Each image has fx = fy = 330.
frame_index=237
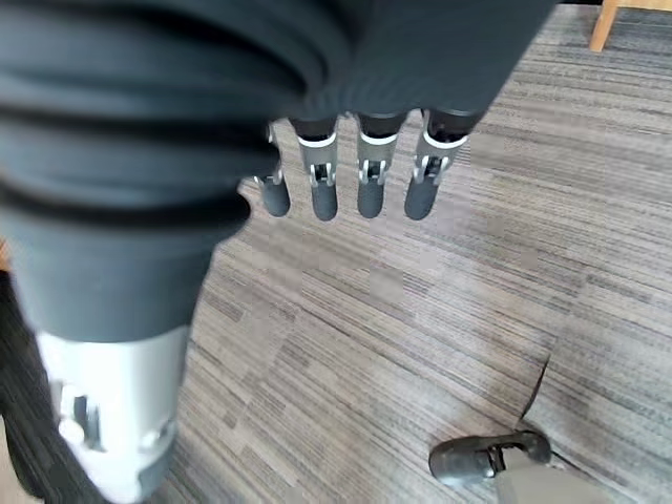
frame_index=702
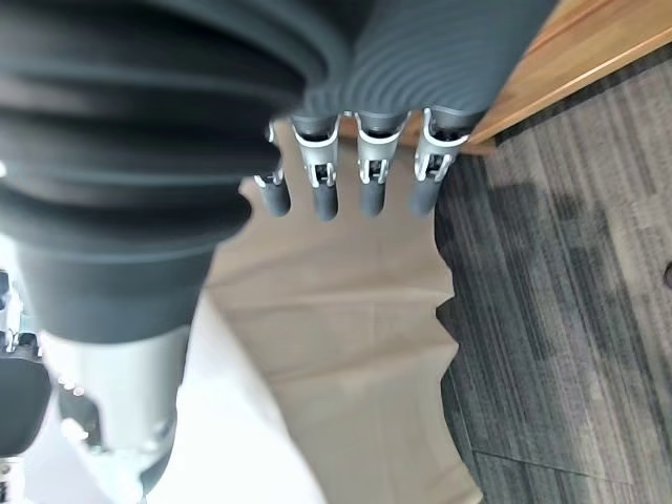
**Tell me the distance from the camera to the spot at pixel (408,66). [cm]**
6.9

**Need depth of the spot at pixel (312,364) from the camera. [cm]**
43.6

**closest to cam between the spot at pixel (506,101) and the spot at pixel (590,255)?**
spot at pixel (506,101)

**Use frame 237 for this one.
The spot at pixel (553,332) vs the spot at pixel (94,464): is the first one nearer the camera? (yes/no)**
No

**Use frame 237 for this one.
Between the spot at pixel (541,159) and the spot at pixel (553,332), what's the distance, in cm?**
29.4

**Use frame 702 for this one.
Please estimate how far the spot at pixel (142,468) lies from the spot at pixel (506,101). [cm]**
50.7

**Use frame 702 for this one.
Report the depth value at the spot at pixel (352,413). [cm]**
44.5

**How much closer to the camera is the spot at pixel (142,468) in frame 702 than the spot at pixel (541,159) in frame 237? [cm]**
47.5

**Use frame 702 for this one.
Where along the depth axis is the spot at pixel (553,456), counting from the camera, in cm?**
62.0

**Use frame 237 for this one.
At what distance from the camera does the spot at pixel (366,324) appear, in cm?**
61.2

